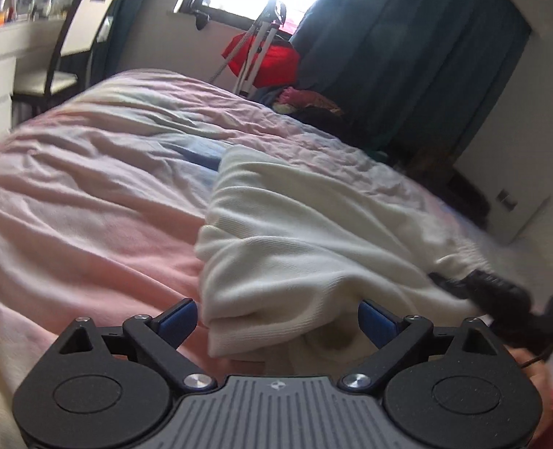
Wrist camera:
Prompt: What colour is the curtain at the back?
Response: The curtain is dark blue-grey.

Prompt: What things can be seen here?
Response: Folded pale cloth, a bed cover, a curtain, a chair, a red object and black gripper fingers.

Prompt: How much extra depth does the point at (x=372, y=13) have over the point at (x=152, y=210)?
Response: 1.00m

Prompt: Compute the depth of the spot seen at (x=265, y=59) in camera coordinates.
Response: 1.25m

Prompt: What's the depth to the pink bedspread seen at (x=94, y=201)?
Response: 0.23m

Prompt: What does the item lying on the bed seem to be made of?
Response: Soft fabric.

